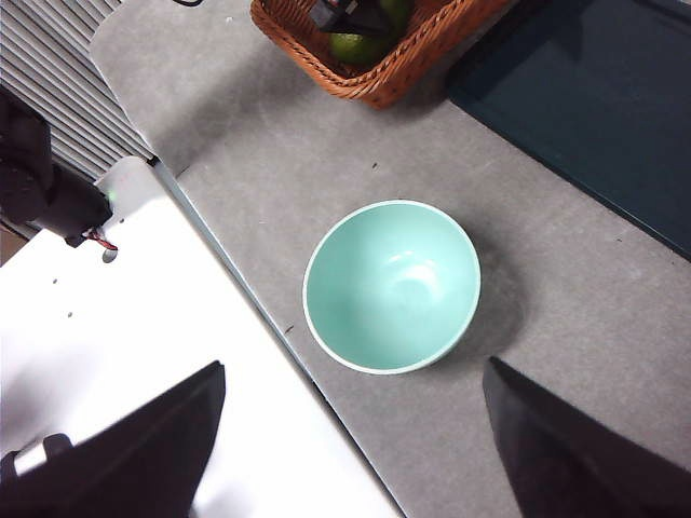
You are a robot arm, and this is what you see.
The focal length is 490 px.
The left/right displacement of the teal bowl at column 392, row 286 relative to the tool tip is 2.9 centimetres right.
The camera sees the teal bowl at a depth of 37.4 centimetres.
